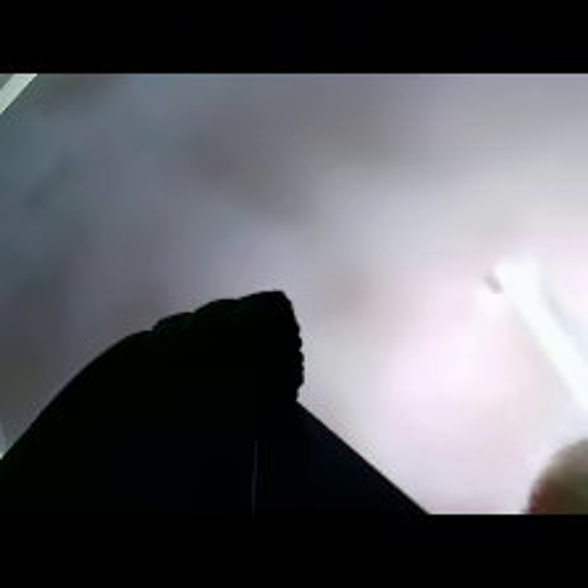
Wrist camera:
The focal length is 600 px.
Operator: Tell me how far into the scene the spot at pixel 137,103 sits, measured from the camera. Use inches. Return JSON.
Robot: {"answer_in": 17.2}
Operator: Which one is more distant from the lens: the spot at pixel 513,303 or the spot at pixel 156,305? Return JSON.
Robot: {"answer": "spot at pixel 156,305"}
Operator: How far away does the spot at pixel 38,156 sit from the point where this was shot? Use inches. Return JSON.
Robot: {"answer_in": 19.0}
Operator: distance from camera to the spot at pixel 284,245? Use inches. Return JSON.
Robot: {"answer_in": 13.4}
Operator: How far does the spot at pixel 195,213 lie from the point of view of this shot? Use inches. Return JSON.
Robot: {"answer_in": 15.1}
